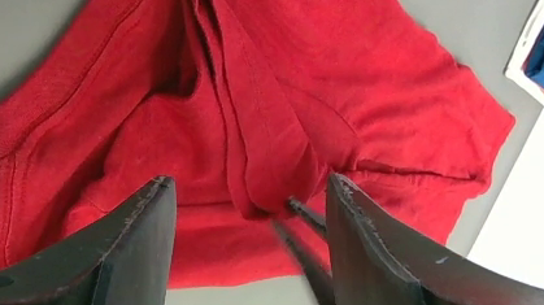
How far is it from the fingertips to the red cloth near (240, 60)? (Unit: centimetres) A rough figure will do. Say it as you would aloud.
twelve centimetres
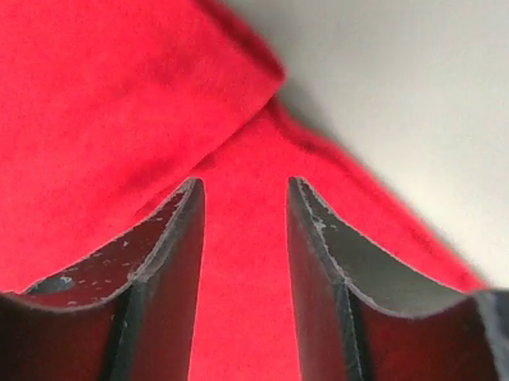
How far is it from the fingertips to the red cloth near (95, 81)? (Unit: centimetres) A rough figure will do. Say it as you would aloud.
eight centimetres
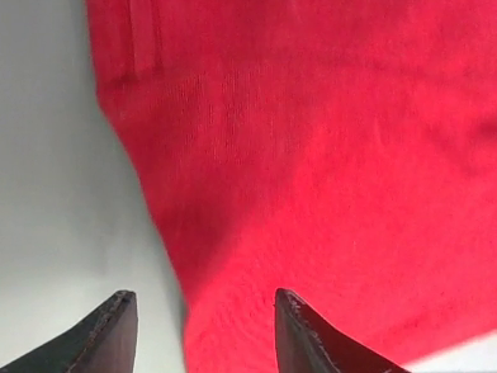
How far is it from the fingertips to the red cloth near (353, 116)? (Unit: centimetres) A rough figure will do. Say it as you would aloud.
seven centimetres
